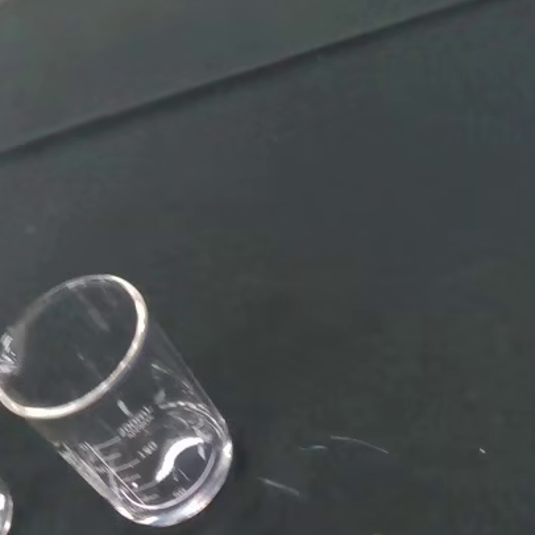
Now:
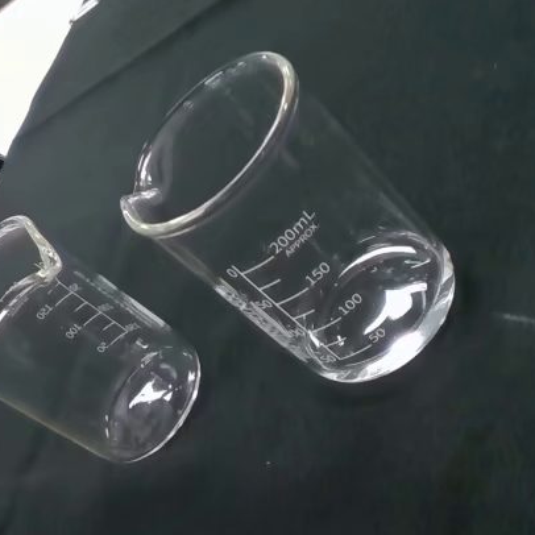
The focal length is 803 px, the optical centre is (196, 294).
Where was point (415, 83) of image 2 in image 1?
[198, 277]
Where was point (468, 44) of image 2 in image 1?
[238, 255]
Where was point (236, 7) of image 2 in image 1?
[34, 158]
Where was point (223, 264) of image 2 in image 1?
[77, 439]
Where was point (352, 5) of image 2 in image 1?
[143, 192]
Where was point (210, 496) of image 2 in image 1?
out of view
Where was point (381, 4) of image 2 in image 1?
[168, 199]
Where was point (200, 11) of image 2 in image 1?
out of view
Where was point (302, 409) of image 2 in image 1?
out of view
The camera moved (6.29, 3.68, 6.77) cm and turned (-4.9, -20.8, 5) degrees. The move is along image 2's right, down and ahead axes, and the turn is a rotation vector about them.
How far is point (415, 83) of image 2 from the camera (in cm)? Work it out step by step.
Same point in image 1: (198, 277)
Lens distortion: small
Corrected for the turn = (198, 277) rotated by (4.9, 20.8, -5) degrees = (499, 190)
Parallax in y = 190 - 83 = 107 px
Pixels from centre = 190 - 294 = -104 px
Depth = (focal length * move down - pixels from centre * move ahead) / parallax = (803 * 3.68 - (-104) * 6.77) / 107 = (2955.04 - (-704.08)) / 107 = 3659.12 / 107 = 34.2 cm
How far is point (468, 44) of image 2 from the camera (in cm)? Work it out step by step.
Same point in image 1: (238, 255)
Lens distortion: small
Corrected for the turn = (238, 255) rotated by (4.9, 20.8, -5) degrees = (544, 161)
Parallax in y = 161 - 44 = 117 px
Pixels from centre = 161 - 294 = -133 px
Depth = (focal length * move down - pixels from centre * move ahead) / parallax = (803 * 3.68 - (-133) * 6.77) / 117 = (2955.04 - (-900.41)) / 117 = 3855.45 / 117 = 33.0 cm
